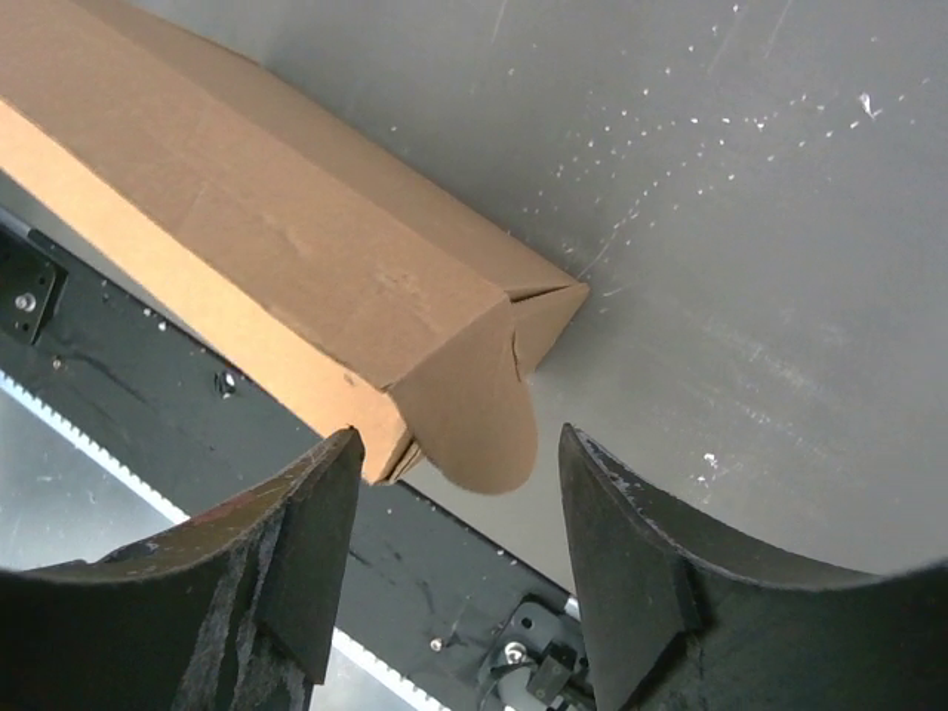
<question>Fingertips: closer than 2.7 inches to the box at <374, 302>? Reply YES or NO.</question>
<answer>YES</answer>
